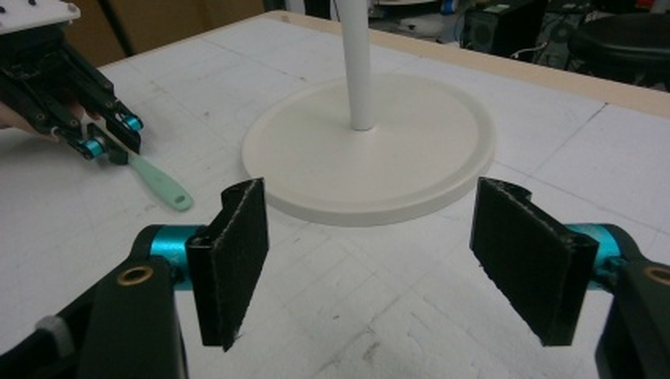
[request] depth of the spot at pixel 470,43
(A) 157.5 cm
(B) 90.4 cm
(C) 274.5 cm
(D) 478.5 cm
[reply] A
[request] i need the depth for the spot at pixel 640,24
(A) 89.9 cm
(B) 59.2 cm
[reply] A
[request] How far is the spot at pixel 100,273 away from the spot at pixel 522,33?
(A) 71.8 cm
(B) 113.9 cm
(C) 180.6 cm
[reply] C
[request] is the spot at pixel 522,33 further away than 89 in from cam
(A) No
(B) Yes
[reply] A
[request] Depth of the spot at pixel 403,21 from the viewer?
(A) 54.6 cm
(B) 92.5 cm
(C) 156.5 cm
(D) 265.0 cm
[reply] D
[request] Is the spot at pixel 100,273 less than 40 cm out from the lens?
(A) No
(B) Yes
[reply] B
